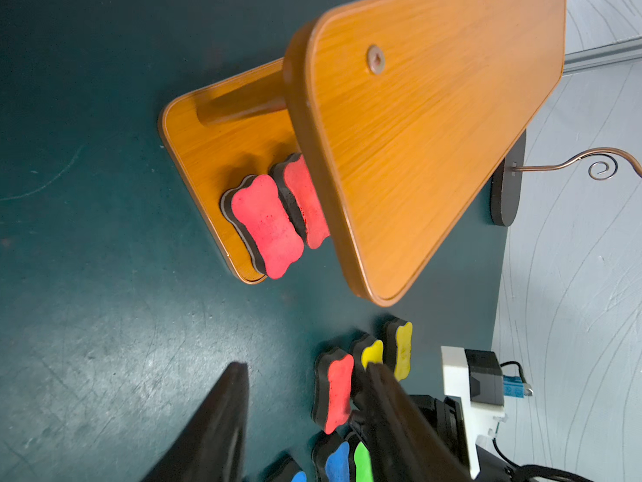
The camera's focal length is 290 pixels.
### Give the true size of the red eraser near [250, 204] along its longest axis.
A: 1.4 inches B: 2.6 inches
B

### Does the red eraser near [250, 204] measure wider than 0.7 inches across?
A: No B: Yes
B

### depth of the red eraser near [250, 204]
A: 7.7 inches B: 12.0 inches
A

